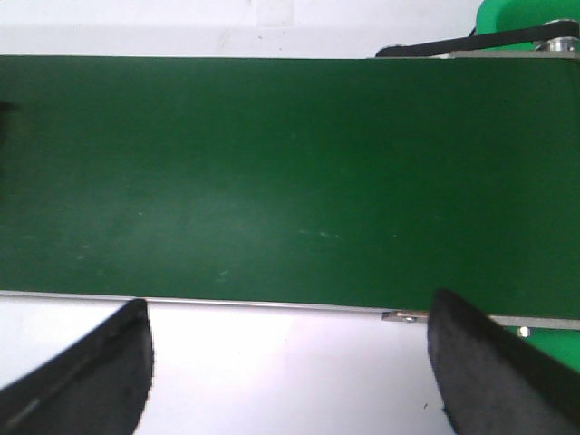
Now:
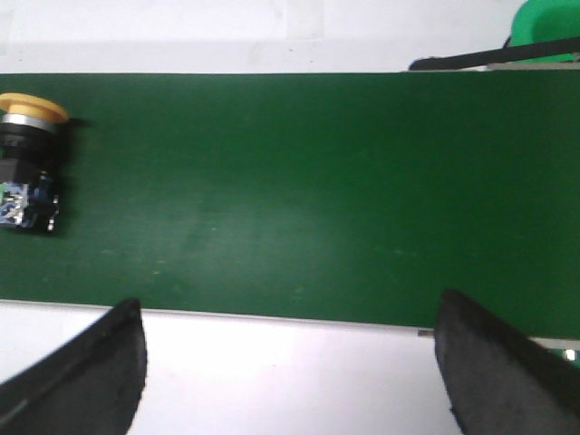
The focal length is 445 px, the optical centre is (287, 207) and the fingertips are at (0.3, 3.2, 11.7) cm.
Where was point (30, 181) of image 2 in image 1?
out of view
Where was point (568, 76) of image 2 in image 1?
[529, 64]
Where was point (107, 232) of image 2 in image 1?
[31, 217]
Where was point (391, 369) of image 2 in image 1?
[356, 353]
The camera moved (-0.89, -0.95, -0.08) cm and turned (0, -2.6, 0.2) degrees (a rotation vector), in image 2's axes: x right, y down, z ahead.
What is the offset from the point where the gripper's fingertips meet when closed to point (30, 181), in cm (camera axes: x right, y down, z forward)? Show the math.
In image 1: out of view, so can't triangulate
Estimated depth ≈ 26.7 cm
Right of the camera ≈ -15.2 cm
Down from the camera ≈ -1.5 cm
Offset = (right, down, depth) − fingertips = (-15.2, -1.5, 26.7) − (0.3, 3.2, 11.7) = (-15.5, -4.7, 15.0) cm
Between the fingers? no
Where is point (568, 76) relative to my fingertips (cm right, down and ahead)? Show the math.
In image 1: (529, 64)
Lens distortion: small
Corrected for the turn = (529, 64) rotated by (0, 2.6, -0.2) degrees = (555, 59)
Disparity in y = 59 − 76 = -17 px
Pixels from centre = 59 − 207 = -148 px
Depth = (focal length × move down − pixels from centre × move ahead) / disparity = (445 × (-0.95) − (-148) × (-0.08)) / (-17) = (-422.75 − 11.84) / (-17) = -434.59 / (-17) = 25.6 cm
Right of the camera ≈ 16.0 cm
Down from the camera ≈ -7.4 cm
Offset = (right, down, depth) − fingertips = (16.0, -7.4, 25.6) − (0.3, 3.2, 11.7) = (15.7, -10.6, 13.9) cm
Between the fingers? no
